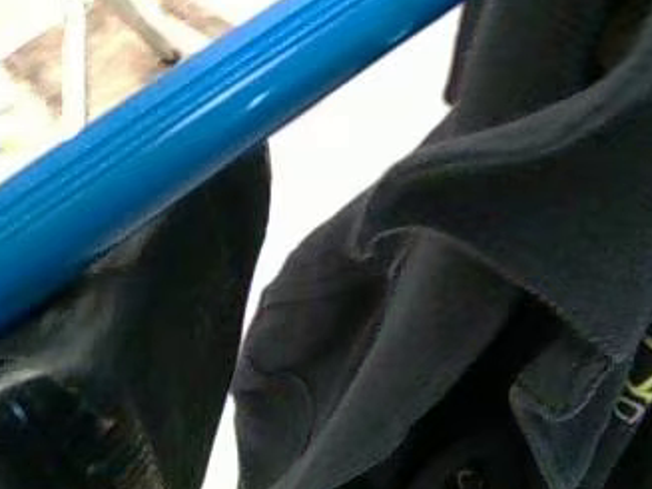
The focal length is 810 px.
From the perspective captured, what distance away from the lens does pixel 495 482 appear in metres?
0.156

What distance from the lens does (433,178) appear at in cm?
9.0

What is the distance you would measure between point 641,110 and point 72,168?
52 millimetres

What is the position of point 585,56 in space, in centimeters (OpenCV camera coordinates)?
(2.9, -2.1, 8.5)

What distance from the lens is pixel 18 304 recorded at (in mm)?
64

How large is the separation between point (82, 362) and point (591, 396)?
0.088m

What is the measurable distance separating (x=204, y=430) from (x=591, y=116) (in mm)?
49

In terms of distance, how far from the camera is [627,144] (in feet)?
0.258

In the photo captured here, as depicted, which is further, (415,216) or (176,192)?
(415,216)

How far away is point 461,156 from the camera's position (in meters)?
0.087

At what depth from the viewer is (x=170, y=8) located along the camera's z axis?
128.2 centimetres

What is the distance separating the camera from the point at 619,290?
94 millimetres

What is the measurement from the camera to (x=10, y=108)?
1109 mm

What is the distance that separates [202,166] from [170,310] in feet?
0.046

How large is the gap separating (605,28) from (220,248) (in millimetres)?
46

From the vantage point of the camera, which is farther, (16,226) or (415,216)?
(415,216)

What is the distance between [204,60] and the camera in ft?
0.212

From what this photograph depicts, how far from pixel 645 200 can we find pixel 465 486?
91mm

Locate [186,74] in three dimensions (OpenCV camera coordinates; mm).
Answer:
(-11, -14, 64)

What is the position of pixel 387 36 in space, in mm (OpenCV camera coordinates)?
(5, -18, 67)
